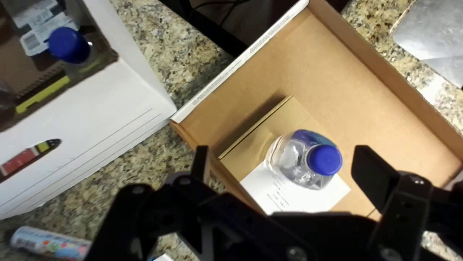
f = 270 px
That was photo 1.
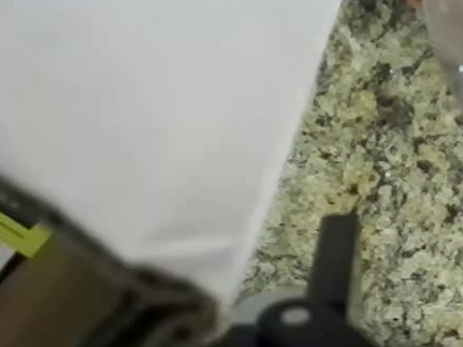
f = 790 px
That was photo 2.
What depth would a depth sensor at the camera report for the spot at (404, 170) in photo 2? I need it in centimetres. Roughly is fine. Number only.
34
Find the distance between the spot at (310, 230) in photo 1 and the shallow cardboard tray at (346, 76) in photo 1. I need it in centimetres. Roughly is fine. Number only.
43
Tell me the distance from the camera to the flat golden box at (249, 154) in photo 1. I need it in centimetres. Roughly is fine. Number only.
42
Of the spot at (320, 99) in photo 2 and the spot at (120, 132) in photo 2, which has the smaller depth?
spot at (120, 132) in photo 2
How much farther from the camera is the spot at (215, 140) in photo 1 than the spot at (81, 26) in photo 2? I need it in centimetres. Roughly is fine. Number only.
36
